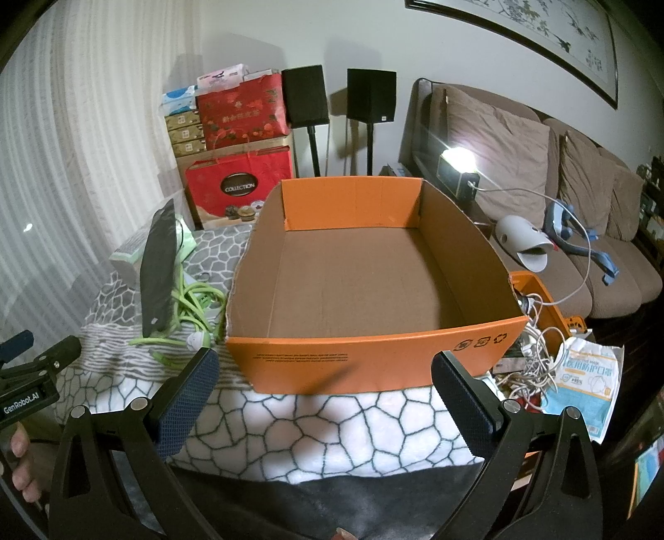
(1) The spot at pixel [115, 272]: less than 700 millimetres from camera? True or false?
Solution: True.
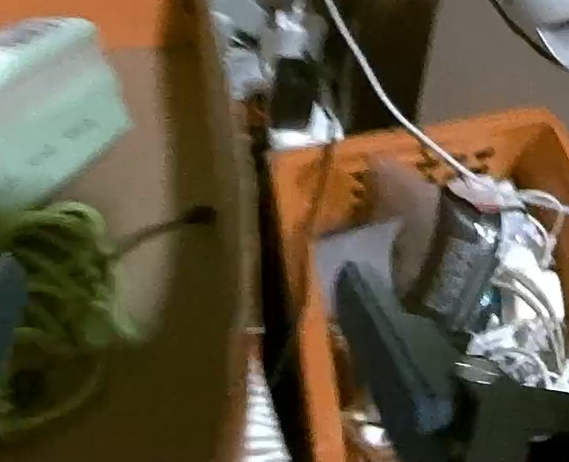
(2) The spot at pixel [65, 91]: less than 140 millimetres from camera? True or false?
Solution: False.
